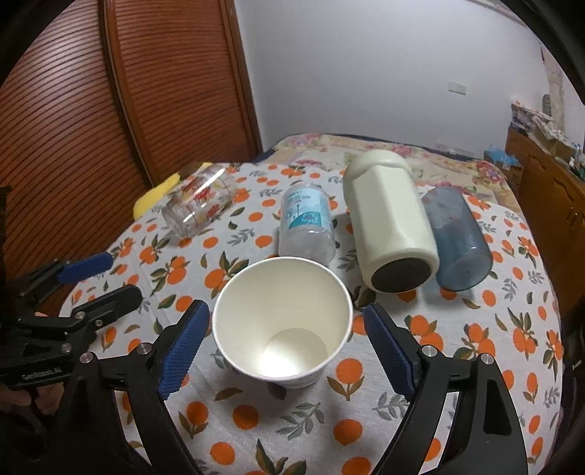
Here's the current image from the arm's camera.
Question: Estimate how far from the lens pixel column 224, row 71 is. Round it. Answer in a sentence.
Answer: Seen from the camera, pixel column 224, row 71 lies at a depth of 90 cm.

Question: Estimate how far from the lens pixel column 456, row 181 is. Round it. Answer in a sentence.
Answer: Seen from the camera, pixel column 456, row 181 lies at a depth of 80 cm.

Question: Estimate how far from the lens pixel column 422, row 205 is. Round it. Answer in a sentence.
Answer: Seen from the camera, pixel column 422, row 205 lies at a depth of 18 cm.

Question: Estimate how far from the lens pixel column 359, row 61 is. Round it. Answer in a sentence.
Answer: Seen from the camera, pixel column 359, row 61 lies at a depth of 137 cm.

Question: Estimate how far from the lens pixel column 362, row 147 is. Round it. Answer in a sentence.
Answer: Seen from the camera, pixel column 362, row 147 lies at a depth of 112 cm.

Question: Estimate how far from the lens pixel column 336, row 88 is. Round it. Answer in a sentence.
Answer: Seen from the camera, pixel column 336, row 88 lies at a depth of 164 cm.

